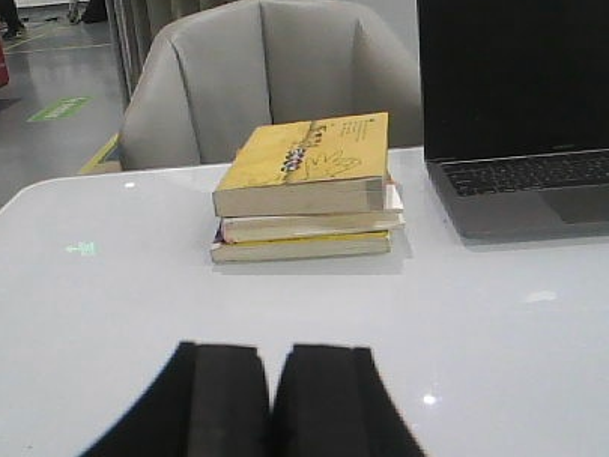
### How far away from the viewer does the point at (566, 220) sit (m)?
0.635

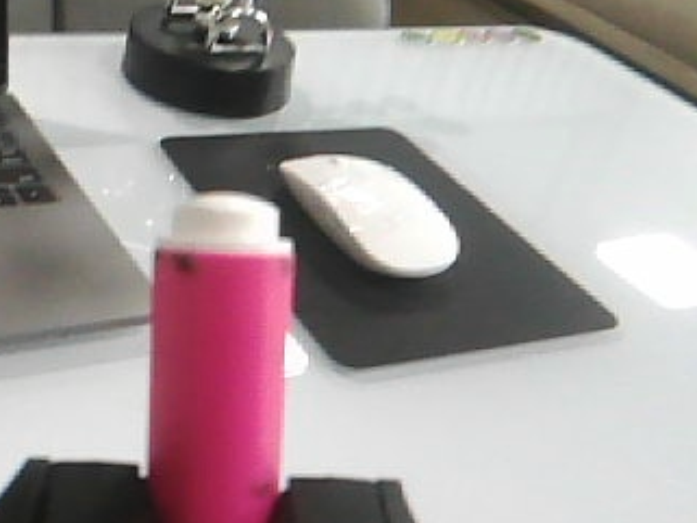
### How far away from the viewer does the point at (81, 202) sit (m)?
0.492

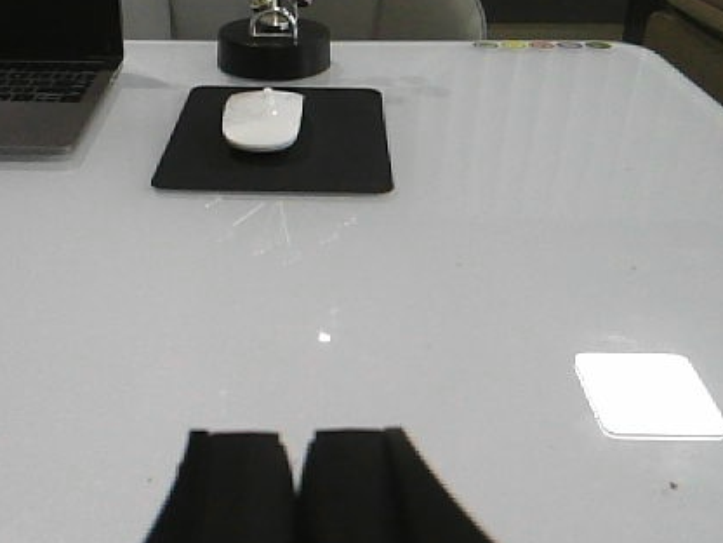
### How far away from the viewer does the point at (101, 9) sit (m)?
0.751

